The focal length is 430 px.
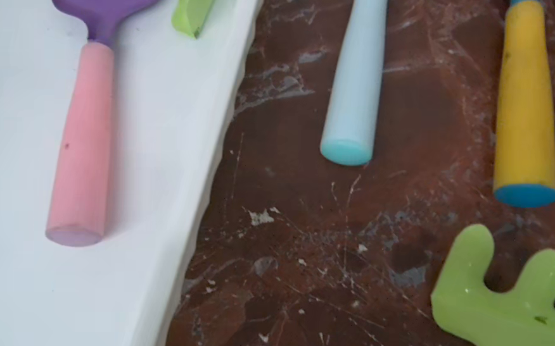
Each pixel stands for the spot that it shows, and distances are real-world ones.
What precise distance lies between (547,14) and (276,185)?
17.7 cm

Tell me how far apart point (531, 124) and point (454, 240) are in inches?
2.51

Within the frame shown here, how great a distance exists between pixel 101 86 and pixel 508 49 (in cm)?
21.2

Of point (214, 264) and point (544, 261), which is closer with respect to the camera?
point (544, 261)

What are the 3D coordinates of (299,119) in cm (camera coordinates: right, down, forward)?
(1.2, -2.7, 23.4)

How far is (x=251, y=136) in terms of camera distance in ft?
0.76

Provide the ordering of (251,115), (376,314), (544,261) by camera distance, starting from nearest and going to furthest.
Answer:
(544,261), (376,314), (251,115)

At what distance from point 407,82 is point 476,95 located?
0.118 ft

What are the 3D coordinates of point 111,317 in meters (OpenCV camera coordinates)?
(-0.080, 0.065, 0.201)

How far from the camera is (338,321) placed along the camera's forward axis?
0.20 metres

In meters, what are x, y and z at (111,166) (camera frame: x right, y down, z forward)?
(-0.089, -0.003, 0.225)

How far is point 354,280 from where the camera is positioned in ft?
0.67

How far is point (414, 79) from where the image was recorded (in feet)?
0.78

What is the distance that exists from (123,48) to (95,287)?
0.419ft

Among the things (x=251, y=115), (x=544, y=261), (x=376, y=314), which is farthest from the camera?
(x=251, y=115)

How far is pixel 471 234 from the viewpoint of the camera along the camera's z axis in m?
0.19

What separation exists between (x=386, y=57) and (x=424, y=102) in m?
0.03

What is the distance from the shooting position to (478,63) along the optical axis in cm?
24.0

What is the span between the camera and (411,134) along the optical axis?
0.23 m

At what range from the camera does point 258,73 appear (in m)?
0.24

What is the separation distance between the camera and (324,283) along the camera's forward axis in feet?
0.67

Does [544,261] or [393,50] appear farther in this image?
[393,50]

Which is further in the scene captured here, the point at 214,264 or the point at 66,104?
the point at 66,104
